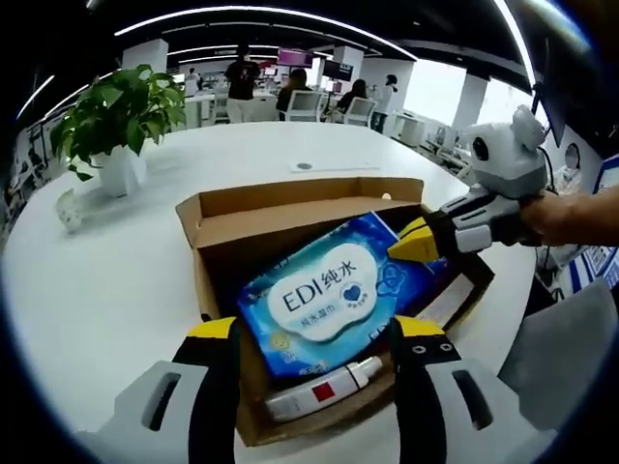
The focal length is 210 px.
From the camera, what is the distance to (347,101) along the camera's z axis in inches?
104.17

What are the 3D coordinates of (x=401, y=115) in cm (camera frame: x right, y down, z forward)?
(192.3, -260.4, 381.8)

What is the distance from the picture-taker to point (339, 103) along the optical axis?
277.7 cm

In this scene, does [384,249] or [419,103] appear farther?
[419,103]

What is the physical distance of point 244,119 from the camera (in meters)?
2.35

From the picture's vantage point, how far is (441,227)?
0.15 m

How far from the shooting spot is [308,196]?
35.6cm

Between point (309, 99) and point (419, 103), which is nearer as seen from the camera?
point (309, 99)

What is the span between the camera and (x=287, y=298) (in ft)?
0.56

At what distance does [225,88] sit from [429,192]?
2.92 metres

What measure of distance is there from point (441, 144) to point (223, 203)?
14.175 ft

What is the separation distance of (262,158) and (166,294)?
0.44 m

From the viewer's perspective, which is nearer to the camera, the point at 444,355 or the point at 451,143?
the point at 444,355

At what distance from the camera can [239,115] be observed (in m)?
2.30

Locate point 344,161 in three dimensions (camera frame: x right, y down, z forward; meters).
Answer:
(0.084, -0.205, 0.586)

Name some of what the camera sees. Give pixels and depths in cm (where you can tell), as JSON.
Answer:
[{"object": "white tabletop", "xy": [106, 280]}, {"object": "open shoe box", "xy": [291, 232], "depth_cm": 19.1}]

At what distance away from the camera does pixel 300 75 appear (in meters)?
2.02

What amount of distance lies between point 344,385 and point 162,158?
0.72 m
